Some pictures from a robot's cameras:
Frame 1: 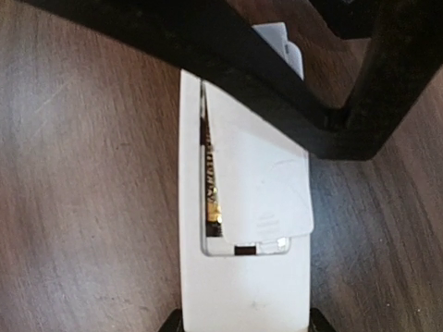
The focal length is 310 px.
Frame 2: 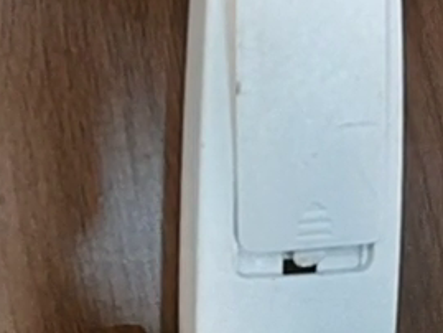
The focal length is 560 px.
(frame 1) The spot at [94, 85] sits 11 cm from the camera.
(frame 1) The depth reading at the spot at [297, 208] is 8 cm.
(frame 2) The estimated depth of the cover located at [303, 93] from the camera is 8 cm.
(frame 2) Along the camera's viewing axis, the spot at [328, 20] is 8 cm out.
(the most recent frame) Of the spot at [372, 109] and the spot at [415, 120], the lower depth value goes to the spot at [372, 109].
